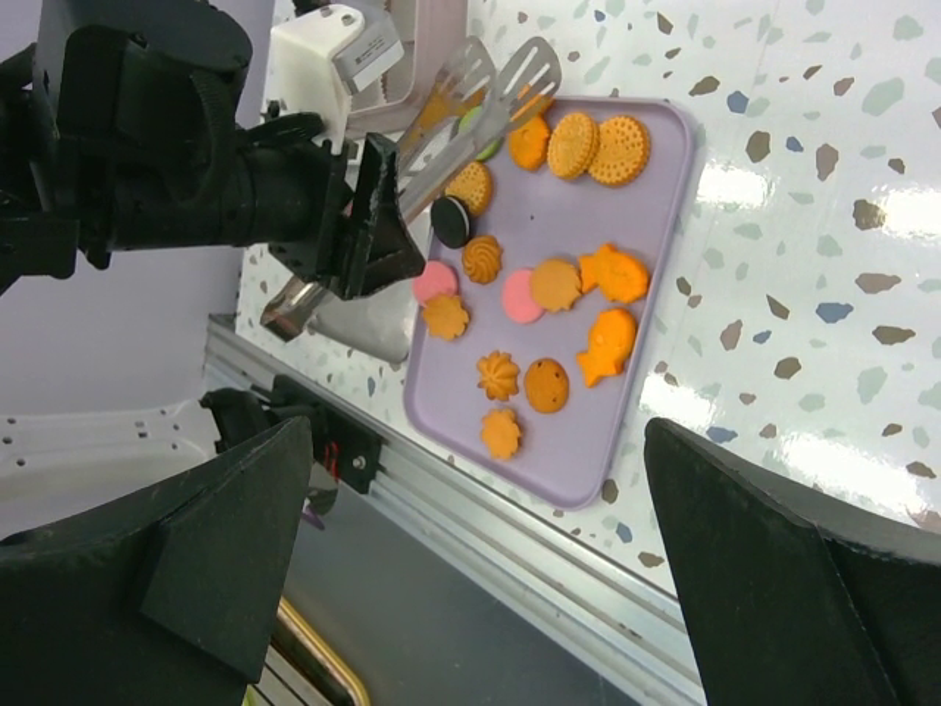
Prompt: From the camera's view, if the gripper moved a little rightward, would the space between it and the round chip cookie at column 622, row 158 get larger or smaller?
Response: Smaller

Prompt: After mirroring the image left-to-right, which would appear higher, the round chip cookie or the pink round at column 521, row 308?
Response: The round chip cookie

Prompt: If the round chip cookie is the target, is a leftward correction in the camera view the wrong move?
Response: Yes

